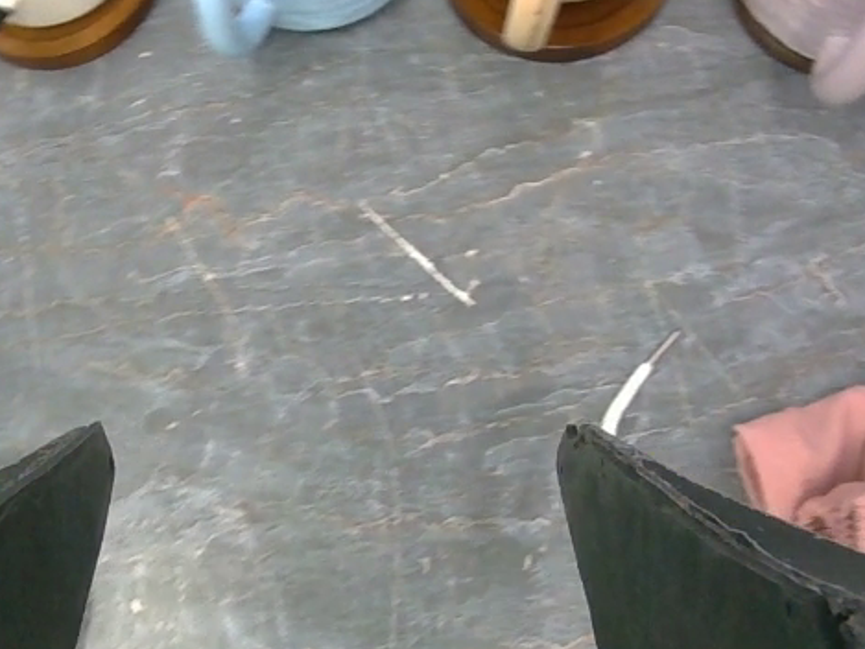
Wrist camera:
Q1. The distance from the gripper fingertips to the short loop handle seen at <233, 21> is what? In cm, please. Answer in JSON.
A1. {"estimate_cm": 24.5}

